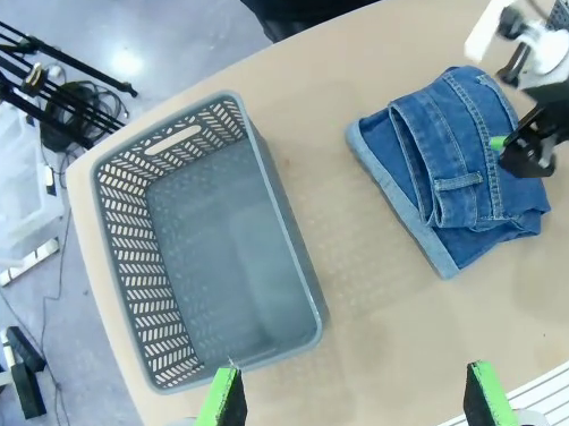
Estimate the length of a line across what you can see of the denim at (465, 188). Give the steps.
Physical size ≈ 21.0 cm
Endpoints: (412, 94), (497, 243)
Size in the image = √((497 − 412)² + (243 − 94)²) = 172 px
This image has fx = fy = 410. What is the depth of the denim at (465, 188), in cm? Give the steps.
Depth = focal length × physical size / size in the image = 410 × 21.0 / 172 = 50.1 cm
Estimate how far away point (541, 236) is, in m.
0.508
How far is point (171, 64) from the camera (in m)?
1.543
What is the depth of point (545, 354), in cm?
49.6
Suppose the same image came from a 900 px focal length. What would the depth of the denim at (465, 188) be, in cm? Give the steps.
Depth = focal length × physical size / size in the image = 900 × 21.0 / 172 = 109.9 cm
